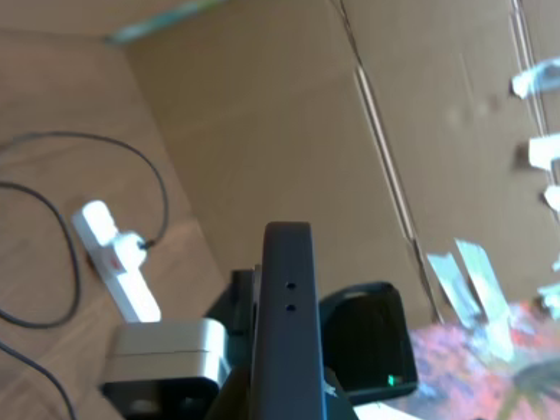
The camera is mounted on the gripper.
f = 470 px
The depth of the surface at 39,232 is 58.0 cm.
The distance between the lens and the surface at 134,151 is 87.7 cm.
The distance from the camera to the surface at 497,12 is 86.3 cm.
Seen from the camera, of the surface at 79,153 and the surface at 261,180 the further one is the surface at 261,180.
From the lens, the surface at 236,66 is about 94.8 cm away.
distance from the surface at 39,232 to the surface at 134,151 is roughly 32.8 cm
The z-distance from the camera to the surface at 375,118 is 94.3 cm.
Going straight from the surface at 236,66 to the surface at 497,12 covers 50.4 cm.
